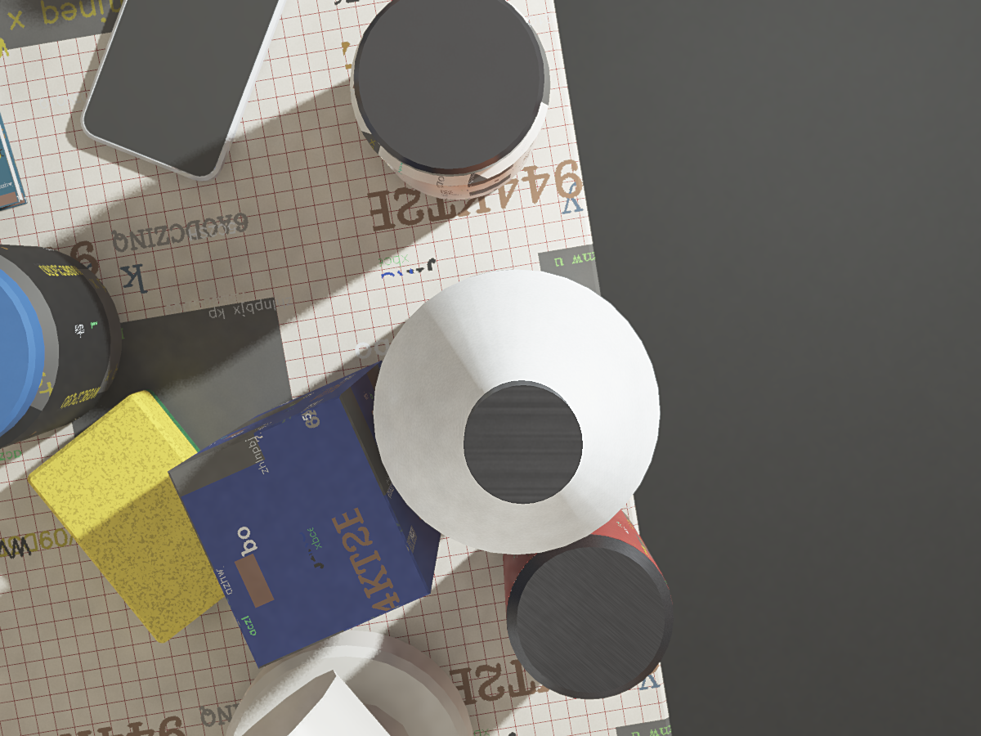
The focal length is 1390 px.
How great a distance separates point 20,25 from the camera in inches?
25.43

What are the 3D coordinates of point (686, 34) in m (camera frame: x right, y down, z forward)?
(0.210, -0.357, 1.484)

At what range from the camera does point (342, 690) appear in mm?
559

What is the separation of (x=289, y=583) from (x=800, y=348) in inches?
43.83

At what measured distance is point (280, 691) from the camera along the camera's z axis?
63.3 centimetres

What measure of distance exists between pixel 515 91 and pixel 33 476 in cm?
28.7

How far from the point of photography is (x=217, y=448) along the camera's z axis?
0.480 meters

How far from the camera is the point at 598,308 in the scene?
1.368ft

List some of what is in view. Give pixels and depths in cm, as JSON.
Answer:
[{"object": "jar", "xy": [451, 93], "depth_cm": 51.9}, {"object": "bottle", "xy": [516, 411], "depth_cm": 34.7}]

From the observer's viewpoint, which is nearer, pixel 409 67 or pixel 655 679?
pixel 409 67

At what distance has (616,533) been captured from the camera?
0.557 metres

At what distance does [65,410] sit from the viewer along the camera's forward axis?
0.598 m

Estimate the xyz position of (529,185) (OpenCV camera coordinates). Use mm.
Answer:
(18, -86, 652)

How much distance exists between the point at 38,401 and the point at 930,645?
1.219 meters

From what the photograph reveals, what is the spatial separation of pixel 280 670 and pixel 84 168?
25.1cm

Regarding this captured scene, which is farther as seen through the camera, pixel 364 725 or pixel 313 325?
pixel 313 325

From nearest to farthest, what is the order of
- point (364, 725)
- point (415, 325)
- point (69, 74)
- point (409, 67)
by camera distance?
point (415, 325) → point (409, 67) → point (364, 725) → point (69, 74)

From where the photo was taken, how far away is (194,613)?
634 mm
